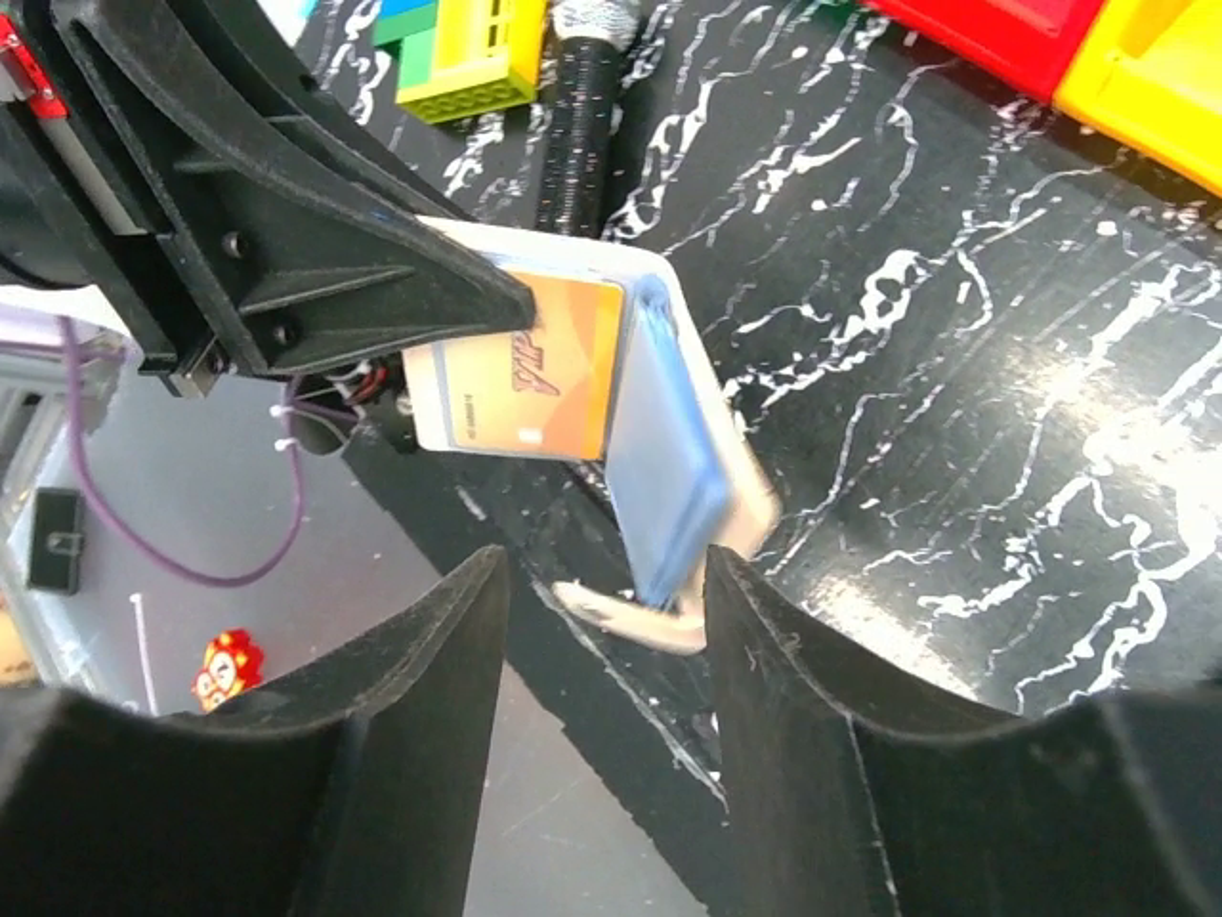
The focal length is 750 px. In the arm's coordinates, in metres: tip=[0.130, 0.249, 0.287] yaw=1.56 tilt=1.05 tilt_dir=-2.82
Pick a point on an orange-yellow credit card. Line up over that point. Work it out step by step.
Orange-yellow credit card: pixel (520, 392)
Where the gripper would land: (869, 550)
Error right in the image ~ -0.072 m
Error up in the image ~ 0.053 m
Image right, in the arm's axes = (cos(yaw), sin(yaw)) = (cos(1.56), sin(1.56)) = (0.011, 1.000)
Image up, in the arm's axes = (-sin(yaw), cos(yaw)) = (-1.000, 0.011)
Move = error right * image right + error up * image up = -0.072 * (0.011, 1.000) + 0.053 * (-1.000, 0.011) = (-0.054, -0.071) m
Target = tip + move = (0.130, 0.249) + (-0.054, -0.071) = (0.076, 0.178) m
Distance to move = sqrt((-0.054)**2 + (-0.071)**2) = 0.089 m
Already lined up (within 0.02 m)? 0.089 >= 0.02, so no
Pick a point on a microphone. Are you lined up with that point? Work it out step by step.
Microphone: pixel (596, 29)
Where the gripper would land: (869, 550)
Error right in the image ~ -0.134 m
Error up in the image ~ 0.303 m
Image right, in the arm's axes = (cos(yaw), sin(yaw)) = (cos(1.56), sin(1.56)) = (0.011, 1.000)
Image up, in the arm's axes = (-sin(yaw), cos(yaw)) = (-1.000, 0.011)
Move = error right * image right + error up * image up = -0.134 * (0.011, 1.000) + 0.303 * (-1.000, 0.011) = (-0.304, -0.131) m
Target = tip + move = (0.130, 0.249) + (-0.304, -0.131) = (-0.174, 0.118) m
Distance to move = sqrt((-0.304)**2 + (-0.131)**2) = 0.331 m
Lined up (within 0.02 m)? 0.331 >= 0.02, so no
